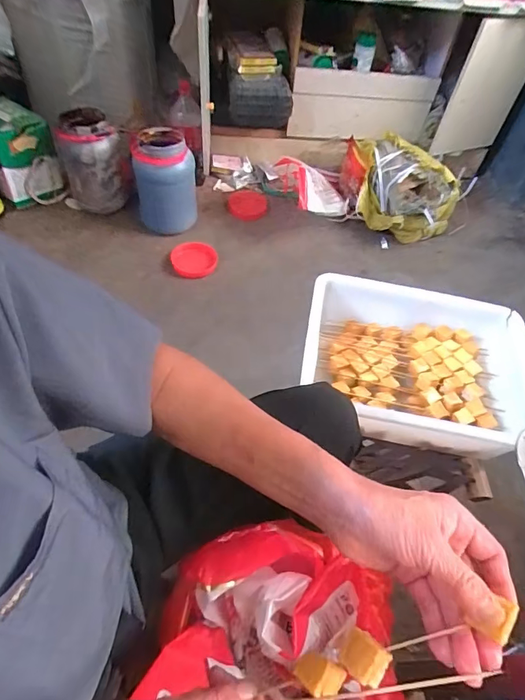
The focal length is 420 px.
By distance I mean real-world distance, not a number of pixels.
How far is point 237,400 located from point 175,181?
37.22 inches

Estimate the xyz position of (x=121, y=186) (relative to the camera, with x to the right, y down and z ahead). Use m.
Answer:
(-0.407, -0.472, 1.215)

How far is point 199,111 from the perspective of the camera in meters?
1.241

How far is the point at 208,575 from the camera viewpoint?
493 millimetres

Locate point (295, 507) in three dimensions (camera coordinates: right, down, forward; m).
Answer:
(0.026, 0.127, 0.340)

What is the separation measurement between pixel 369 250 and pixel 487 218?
0.473 m

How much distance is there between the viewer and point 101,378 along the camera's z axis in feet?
1.048

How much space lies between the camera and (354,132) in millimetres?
1446

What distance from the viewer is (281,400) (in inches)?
19.52

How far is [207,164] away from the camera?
4.478 ft

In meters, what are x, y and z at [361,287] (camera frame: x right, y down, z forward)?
(0.175, -0.110, 0.746)

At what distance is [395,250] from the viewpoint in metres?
1.344

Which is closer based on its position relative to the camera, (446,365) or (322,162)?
(446,365)

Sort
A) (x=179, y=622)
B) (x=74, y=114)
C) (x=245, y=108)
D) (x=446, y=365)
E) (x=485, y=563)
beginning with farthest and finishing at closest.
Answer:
(x=245, y=108)
(x=74, y=114)
(x=446, y=365)
(x=179, y=622)
(x=485, y=563)

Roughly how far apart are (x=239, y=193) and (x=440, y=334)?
923 mm

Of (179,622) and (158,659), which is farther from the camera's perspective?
(179,622)

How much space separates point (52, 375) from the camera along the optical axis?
0.915ft

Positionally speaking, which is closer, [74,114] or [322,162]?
[74,114]

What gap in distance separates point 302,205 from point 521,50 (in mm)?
811

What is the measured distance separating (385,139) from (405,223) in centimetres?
33.2

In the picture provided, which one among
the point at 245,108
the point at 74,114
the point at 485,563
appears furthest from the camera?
the point at 245,108

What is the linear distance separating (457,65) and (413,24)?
173 millimetres

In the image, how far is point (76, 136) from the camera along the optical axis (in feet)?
3.706
